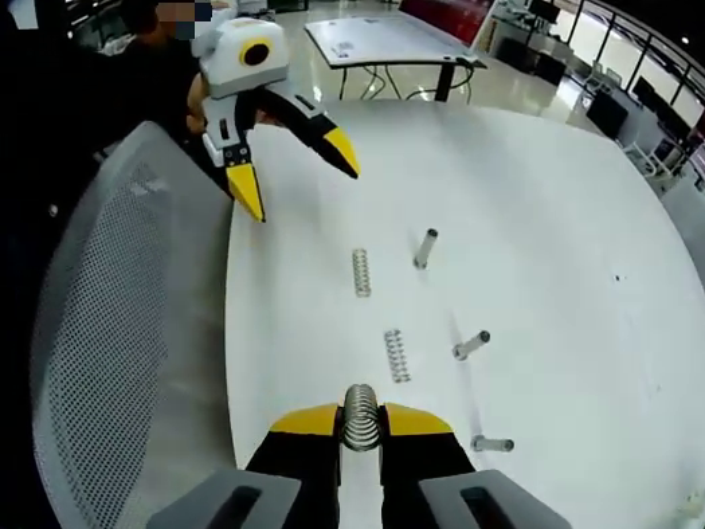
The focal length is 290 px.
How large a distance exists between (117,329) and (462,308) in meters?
0.35

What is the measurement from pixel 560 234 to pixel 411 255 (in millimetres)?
267

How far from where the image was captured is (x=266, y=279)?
0.994 feet

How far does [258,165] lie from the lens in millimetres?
407

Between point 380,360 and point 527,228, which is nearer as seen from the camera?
point 380,360

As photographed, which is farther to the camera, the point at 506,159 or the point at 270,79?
the point at 506,159

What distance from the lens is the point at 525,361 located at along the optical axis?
0.26 meters

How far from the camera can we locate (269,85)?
0.22 metres

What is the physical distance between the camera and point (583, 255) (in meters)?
0.34

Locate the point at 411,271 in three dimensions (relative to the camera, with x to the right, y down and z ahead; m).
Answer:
(0.066, 0.008, 0.314)

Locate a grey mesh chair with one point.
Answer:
(113, 369)

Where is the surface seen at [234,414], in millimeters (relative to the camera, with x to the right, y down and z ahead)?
(-113, 141, 226)

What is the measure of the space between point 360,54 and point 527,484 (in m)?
0.61

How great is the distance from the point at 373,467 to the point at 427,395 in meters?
0.09

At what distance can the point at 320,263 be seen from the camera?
31.6 cm

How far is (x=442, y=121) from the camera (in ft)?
1.64

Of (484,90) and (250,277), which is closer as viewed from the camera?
(250,277)

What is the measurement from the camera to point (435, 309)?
29.1 centimetres
